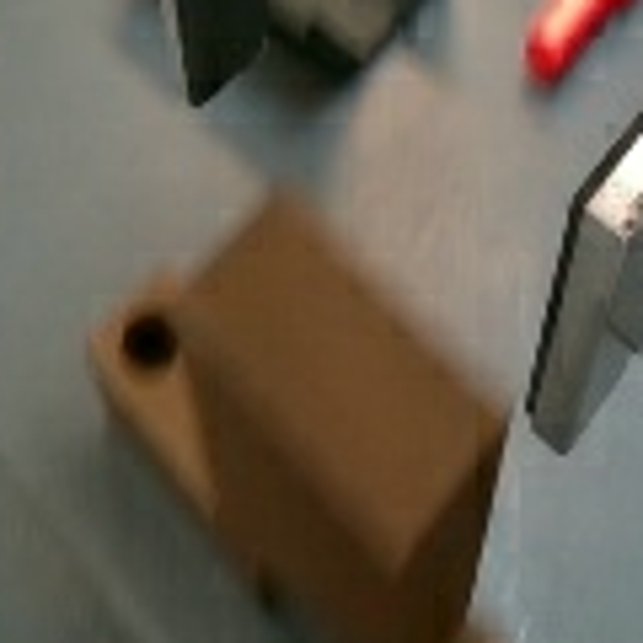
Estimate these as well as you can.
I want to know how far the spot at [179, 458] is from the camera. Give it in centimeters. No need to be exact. In this image, the depth of the spot at [179, 458] is roughly 23 centimetres.
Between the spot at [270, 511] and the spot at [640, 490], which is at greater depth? Looking at the spot at [270, 511] and the spot at [640, 490], the one further back is the spot at [640, 490].
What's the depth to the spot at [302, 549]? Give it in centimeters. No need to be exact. The spot at [302, 549] appears at a camera distance of 18 centimetres.
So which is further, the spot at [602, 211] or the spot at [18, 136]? Seen from the camera, of the spot at [602, 211] and the spot at [18, 136] the further one is the spot at [18, 136].
